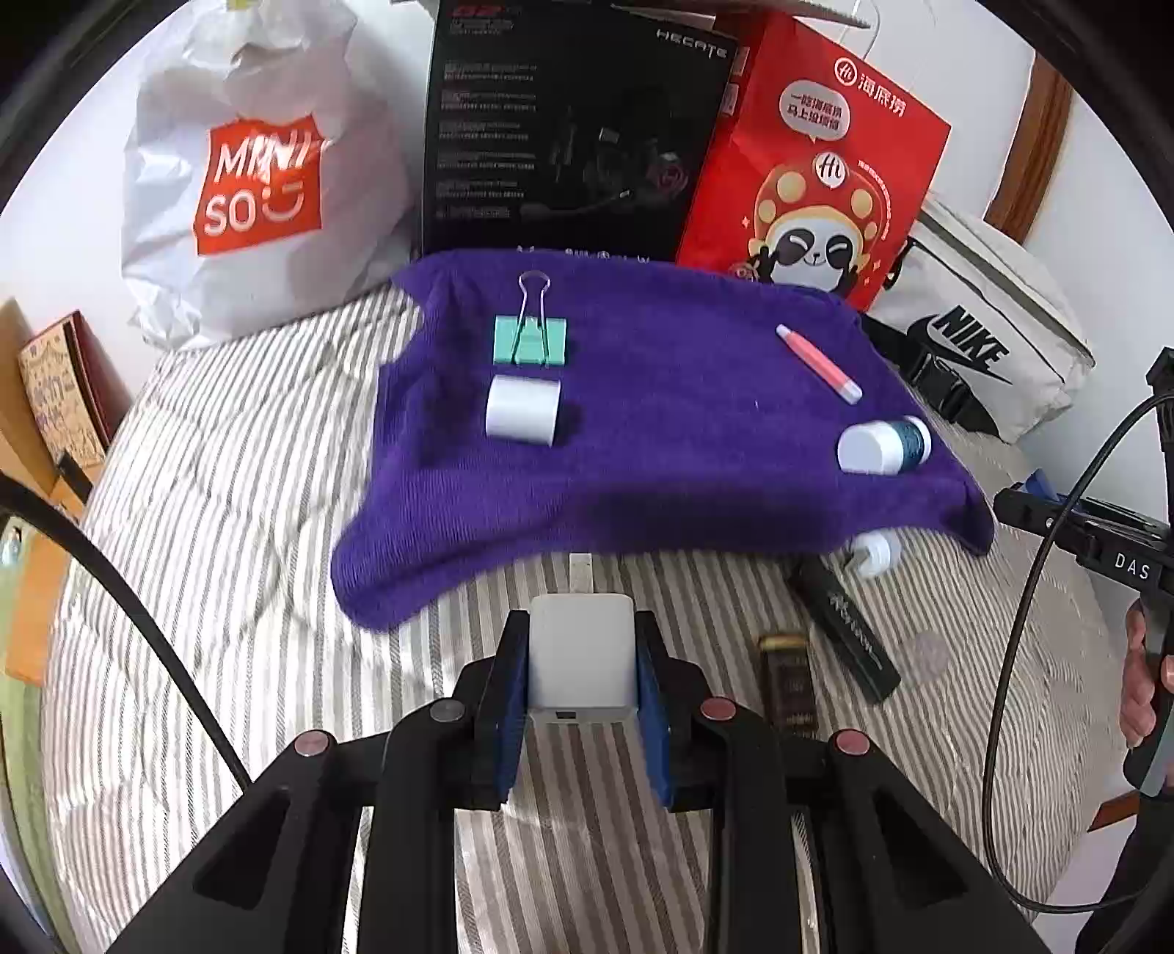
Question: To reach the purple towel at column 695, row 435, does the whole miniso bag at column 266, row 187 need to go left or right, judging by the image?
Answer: right

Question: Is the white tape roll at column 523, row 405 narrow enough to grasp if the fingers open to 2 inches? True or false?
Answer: true

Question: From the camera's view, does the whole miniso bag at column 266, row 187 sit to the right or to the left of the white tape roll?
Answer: left

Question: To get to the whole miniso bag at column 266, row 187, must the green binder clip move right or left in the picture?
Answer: left

